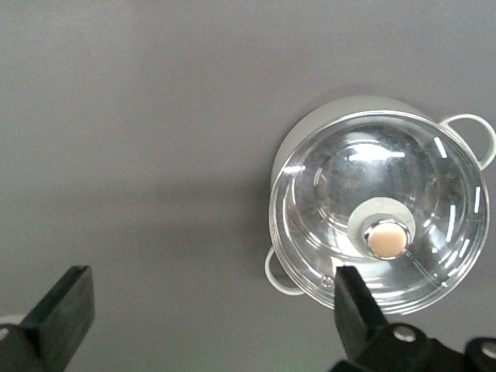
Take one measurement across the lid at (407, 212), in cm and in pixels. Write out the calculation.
Real span ≈ 24.0 cm
Edge pixels: (270, 212), (488, 212)
Span in the image = 488 - 270 = 218 px
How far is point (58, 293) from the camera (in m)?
0.129
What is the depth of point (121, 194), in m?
0.645
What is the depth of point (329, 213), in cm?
56.6
